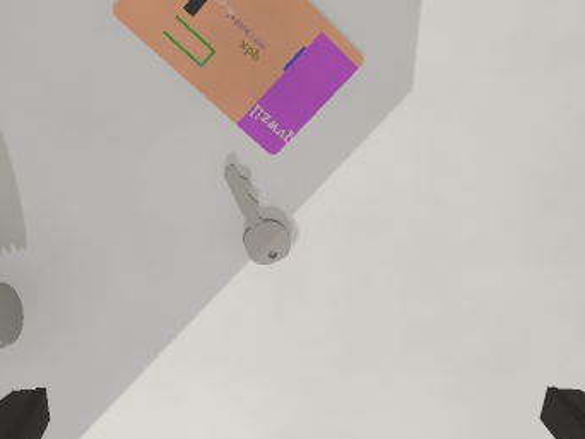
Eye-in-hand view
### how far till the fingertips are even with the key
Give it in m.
Approx. 0.129m.

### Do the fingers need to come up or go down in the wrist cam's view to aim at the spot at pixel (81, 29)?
Up.

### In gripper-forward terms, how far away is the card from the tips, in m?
Approx. 0.131m.

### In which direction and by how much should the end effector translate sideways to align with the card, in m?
Left 0.009m.

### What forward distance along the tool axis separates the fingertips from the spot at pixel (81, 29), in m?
Approx. 0.130m.

